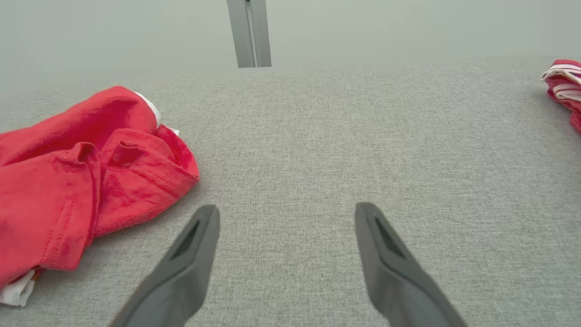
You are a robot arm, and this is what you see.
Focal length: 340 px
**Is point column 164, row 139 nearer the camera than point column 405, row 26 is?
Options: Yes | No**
Yes

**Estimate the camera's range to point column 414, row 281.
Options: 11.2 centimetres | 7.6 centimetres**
7.6 centimetres

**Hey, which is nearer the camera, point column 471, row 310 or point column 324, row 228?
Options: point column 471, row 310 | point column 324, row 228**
point column 471, row 310

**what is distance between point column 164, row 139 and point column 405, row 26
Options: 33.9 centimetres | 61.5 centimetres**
61.5 centimetres

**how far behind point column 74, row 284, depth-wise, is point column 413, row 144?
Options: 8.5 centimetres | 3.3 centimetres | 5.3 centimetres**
8.5 centimetres

